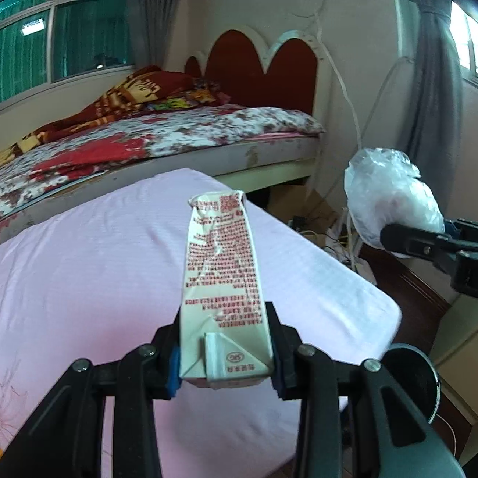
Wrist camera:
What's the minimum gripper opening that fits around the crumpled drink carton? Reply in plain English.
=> The real width of the crumpled drink carton is roughly 3.4 cm.
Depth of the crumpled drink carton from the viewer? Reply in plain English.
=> The crumpled drink carton sits 10.0 cm from the camera.
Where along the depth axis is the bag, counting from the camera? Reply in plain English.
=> The bag has a depth from the camera of 11.0 cm.
